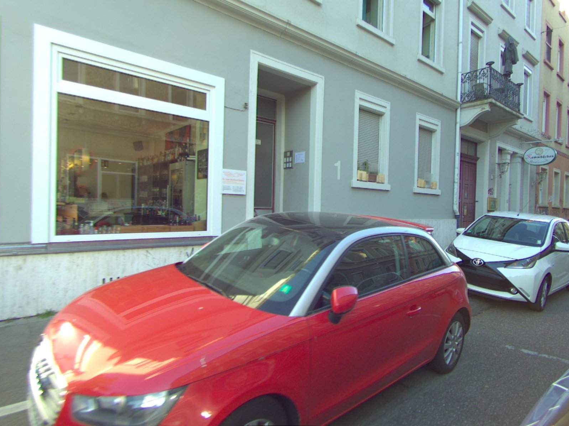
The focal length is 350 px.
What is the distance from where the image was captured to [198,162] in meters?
6.16

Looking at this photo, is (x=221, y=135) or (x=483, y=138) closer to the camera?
(x=221, y=135)

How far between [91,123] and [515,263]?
9.33 metres

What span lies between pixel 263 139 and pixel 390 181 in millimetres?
3385

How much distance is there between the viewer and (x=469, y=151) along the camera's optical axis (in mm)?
12262

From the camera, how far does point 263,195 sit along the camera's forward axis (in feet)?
26.1

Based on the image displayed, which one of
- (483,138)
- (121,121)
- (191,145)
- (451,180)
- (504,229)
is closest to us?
(191,145)

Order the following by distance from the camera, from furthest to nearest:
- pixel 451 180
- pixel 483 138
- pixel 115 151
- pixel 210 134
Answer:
pixel 483 138
pixel 451 180
pixel 115 151
pixel 210 134

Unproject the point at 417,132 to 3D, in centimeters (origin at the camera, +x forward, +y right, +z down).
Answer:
(969, 364, -214)

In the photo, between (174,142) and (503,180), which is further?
(503,180)

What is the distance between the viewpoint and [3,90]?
155 inches

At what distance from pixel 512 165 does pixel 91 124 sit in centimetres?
1511

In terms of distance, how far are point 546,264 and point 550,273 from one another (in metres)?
0.31

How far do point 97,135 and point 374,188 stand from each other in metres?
7.25

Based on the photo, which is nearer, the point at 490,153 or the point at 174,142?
the point at 174,142

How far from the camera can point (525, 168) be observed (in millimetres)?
15820

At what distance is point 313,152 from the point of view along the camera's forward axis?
24.0 ft

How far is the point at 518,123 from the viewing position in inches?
570

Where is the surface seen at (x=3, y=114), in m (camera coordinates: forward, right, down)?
(3.95, -3.20, -1.08)

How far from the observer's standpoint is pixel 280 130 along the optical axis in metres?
7.98

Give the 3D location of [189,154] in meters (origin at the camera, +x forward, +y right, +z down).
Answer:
(6.48, -1.76, -1.05)

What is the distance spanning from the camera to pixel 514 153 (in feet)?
49.4

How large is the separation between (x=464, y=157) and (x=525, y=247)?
23.9 ft
